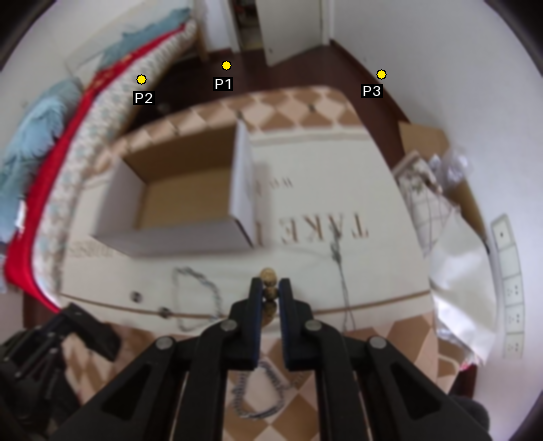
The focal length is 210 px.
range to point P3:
83.6 cm
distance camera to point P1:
131.5 cm
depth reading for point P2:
56.5 cm
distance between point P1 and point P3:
121.4 cm
